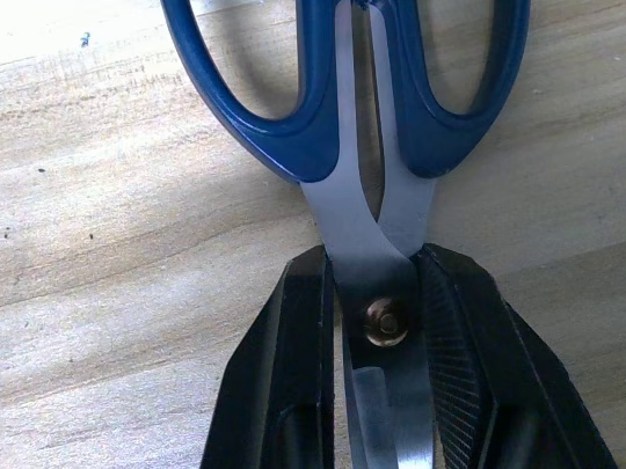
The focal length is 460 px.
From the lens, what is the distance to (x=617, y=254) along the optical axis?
0.104 meters

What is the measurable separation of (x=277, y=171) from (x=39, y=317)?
0.217ft

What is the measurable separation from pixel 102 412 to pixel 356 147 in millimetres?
83

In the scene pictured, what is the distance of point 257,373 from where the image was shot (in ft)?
0.219

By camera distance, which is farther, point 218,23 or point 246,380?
point 218,23

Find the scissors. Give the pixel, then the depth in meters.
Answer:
[357, 93], 0.095 meters

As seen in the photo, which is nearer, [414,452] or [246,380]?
[246,380]

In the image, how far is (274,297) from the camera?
79 mm

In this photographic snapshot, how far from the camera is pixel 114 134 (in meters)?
0.105

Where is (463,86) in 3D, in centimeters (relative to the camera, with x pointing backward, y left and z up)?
(-10.3, -3.5, 3.5)

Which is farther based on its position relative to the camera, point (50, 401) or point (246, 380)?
point (50, 401)

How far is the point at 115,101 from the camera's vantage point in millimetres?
104

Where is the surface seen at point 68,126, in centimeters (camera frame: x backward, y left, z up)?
(-10.5, 5.5, 2.5)

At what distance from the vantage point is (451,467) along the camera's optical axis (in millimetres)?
75

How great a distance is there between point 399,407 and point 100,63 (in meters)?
0.101

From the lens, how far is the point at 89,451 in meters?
0.106

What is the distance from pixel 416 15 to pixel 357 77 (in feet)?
0.056

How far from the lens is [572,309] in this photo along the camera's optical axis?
0.105 m
